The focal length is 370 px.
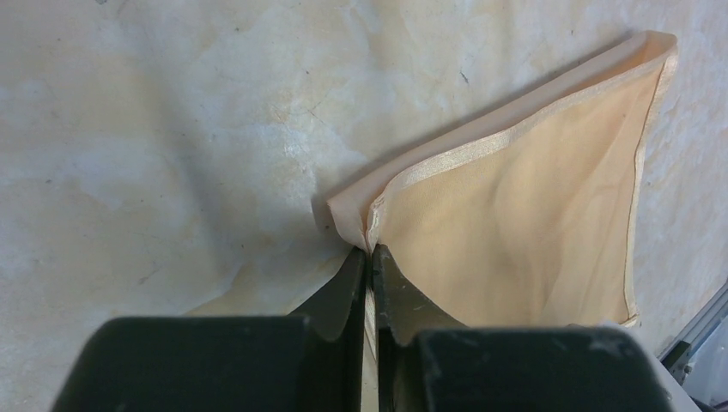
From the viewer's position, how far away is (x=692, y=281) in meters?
0.442

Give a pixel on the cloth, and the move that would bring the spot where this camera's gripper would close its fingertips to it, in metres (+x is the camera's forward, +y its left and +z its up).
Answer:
[515,214], offset (0.057, -0.081, 0.015)

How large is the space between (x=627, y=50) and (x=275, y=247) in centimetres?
23.2

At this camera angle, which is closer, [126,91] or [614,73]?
[126,91]

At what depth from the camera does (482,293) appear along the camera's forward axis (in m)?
0.208

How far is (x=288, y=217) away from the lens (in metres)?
0.132

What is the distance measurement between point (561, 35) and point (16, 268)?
239mm

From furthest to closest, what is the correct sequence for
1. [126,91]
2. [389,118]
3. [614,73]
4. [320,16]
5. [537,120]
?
[614,73] → [537,120] → [389,118] → [320,16] → [126,91]

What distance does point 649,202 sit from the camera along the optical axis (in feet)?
1.022

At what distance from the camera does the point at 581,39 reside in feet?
0.665

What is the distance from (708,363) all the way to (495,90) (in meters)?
0.692

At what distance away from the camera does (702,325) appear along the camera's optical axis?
51.1 centimetres

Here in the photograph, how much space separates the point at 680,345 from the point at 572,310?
1.075 ft

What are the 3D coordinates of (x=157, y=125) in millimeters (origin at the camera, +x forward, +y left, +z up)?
(103, 60, 23)

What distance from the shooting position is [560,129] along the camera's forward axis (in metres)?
0.200

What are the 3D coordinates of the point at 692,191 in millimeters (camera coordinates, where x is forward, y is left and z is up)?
(365, -321, 14)

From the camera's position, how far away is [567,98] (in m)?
0.191
